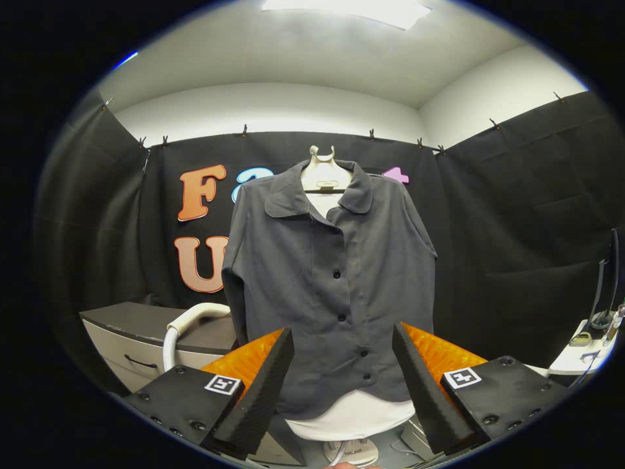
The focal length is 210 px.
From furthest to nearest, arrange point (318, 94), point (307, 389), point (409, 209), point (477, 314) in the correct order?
1. point (318, 94)
2. point (477, 314)
3. point (409, 209)
4. point (307, 389)

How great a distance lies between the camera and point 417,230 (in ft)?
1.412

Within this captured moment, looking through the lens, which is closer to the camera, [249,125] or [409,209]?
[409,209]

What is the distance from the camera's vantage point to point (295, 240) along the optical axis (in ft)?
1.364

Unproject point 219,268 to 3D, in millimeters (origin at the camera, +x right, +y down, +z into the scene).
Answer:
(-481, 192, 1004)

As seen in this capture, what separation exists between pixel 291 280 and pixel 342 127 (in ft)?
5.433

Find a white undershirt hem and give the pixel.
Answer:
[351, 417]

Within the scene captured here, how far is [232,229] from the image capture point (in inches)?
15.81

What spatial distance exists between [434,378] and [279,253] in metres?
0.367

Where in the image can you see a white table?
[576, 357]

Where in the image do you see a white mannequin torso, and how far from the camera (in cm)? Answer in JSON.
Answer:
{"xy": [326, 174], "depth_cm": 48.9}

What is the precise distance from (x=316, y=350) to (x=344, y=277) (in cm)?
17.6

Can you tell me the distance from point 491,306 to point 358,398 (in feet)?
3.525

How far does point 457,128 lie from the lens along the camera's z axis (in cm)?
148.9

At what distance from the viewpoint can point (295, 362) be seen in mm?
346

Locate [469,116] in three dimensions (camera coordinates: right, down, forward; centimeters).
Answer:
(143.7, -135.5, 131.0)

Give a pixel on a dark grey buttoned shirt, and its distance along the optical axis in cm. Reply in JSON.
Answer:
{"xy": [335, 280], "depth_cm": 39.8}

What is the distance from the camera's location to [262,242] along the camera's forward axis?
41.0cm

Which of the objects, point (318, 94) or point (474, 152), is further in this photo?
point (318, 94)

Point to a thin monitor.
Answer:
(609, 277)

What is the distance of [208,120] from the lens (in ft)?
4.076

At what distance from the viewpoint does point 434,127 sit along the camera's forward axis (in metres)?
1.781

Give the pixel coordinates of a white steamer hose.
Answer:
(170,348)
